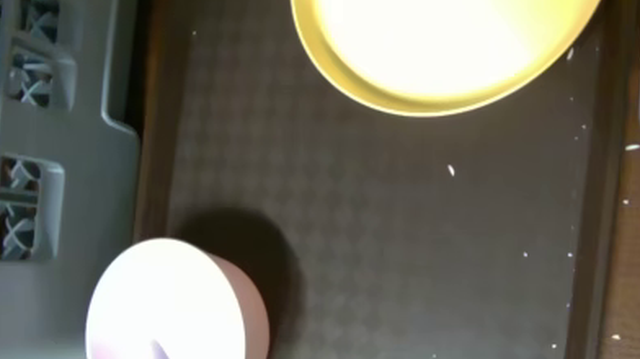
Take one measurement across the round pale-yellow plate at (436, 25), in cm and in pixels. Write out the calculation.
True size ≈ 16.2 cm
Opposite edges: (297, 31), (580, 31)
Size in pixels = 580 − 297 = 283 px
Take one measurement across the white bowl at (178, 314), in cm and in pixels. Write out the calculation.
True size ≈ 11.6 cm
Opposite edges: (87, 334), (267, 325)
Size in pixels = √((267 − 87)² + (334 − 325)²) = 180 px
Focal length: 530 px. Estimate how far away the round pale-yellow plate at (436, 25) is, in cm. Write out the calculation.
Distance from the camera = focal length × true size ÷ size in pixels = 530 × 16.2 ÷ 283 = 30.3 cm
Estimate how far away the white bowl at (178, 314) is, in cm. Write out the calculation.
Distance from the camera = focal length × true size ÷ size in pixels = 530 × 11.6 ÷ 180 = 34.2 cm
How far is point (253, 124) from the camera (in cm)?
35.3
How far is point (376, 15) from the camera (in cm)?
32.1
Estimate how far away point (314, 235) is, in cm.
33.3
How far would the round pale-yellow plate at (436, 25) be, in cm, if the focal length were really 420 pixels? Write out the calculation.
Distance from the camera = focal length × true size ÷ size in pixels = 420 × 16.2 ÷ 283 = 24.0 cm
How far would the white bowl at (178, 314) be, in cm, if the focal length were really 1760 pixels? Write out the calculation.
Distance from the camera = focal length × true size ÷ size in pixels = 1760 × 11.6 ÷ 180 = 113.4 cm
